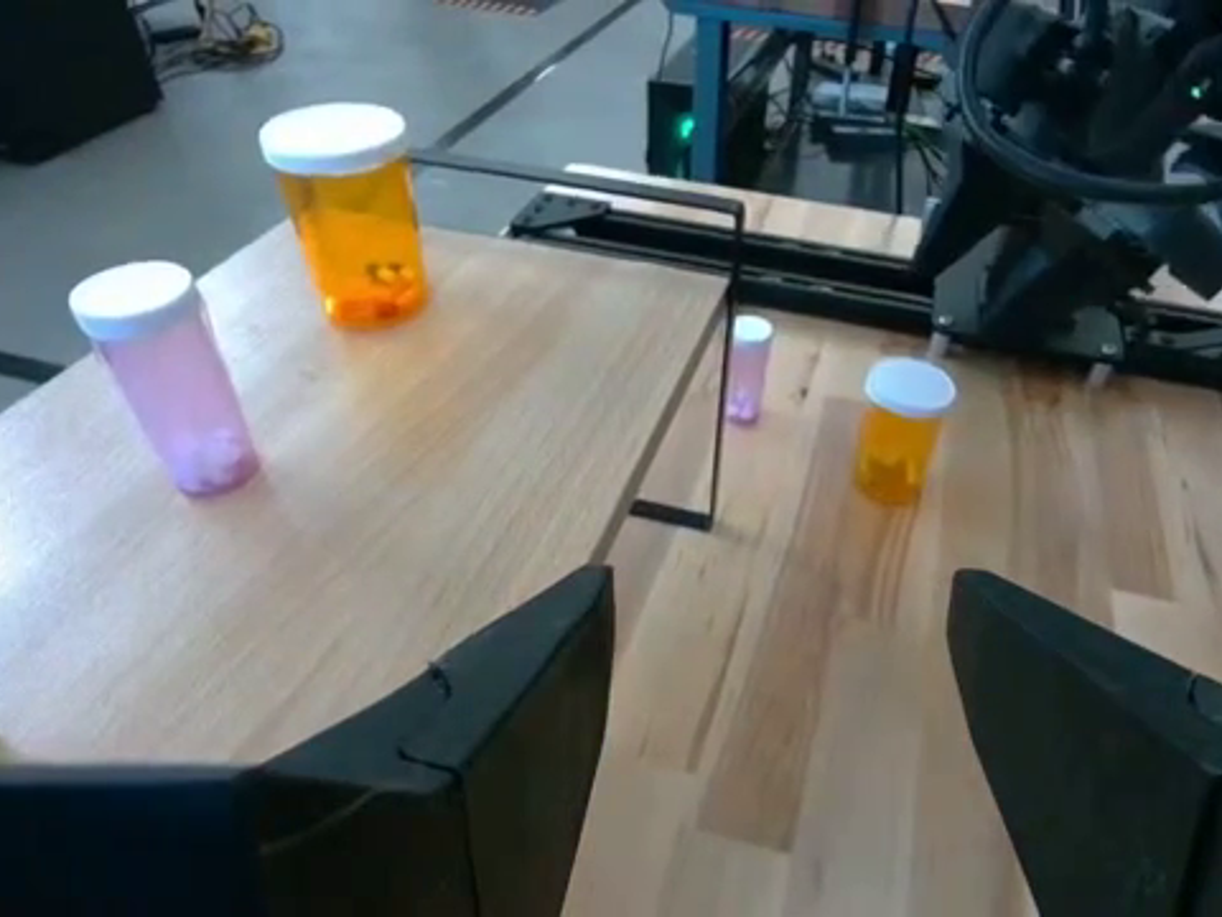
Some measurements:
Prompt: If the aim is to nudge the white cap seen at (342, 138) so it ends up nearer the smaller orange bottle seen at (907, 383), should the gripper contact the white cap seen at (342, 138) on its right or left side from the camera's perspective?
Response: Left.

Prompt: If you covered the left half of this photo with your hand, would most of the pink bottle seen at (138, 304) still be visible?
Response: No.

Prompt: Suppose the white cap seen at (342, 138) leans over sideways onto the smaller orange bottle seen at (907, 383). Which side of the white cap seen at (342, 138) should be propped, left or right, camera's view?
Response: Right.

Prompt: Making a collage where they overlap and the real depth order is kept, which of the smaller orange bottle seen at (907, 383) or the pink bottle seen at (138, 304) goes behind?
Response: The smaller orange bottle.

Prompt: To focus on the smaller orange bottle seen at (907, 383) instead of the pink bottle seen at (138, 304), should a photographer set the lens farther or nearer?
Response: Farther.

